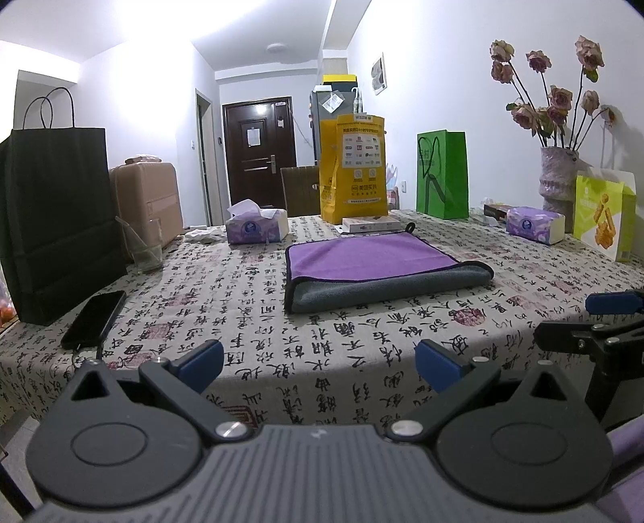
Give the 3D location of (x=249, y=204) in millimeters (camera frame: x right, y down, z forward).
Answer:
(-168, -150, 691)

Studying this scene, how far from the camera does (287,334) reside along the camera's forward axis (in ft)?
1.046

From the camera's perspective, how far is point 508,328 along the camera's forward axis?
0.922ft

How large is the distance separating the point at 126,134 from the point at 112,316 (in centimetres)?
285.0

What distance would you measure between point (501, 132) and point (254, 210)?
1.034 metres

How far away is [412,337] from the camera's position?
29.3 cm

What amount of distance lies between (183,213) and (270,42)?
2612 millimetres

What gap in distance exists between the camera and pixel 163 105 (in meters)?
2.510

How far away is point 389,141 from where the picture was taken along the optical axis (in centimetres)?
240.7

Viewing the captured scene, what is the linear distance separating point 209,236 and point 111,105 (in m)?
2.615

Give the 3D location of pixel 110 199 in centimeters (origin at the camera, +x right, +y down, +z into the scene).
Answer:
(-43.5, -14.3, 50.1)

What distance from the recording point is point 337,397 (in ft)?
0.865

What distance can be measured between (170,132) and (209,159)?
1439 millimetres

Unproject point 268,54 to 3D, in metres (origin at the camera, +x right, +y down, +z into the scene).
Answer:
(-0.771, -3.183, 3.610)

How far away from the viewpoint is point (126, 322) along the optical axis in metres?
0.351

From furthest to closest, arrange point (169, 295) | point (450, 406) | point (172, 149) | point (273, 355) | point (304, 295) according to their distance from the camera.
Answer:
point (172, 149) → point (169, 295) → point (304, 295) → point (273, 355) → point (450, 406)

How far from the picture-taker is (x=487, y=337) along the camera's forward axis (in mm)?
275

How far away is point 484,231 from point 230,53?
172.35 inches

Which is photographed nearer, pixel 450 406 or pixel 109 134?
pixel 450 406

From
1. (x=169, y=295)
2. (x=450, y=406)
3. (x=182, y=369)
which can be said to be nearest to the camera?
(x=450, y=406)

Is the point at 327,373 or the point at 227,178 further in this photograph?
the point at 227,178

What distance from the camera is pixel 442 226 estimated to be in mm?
754
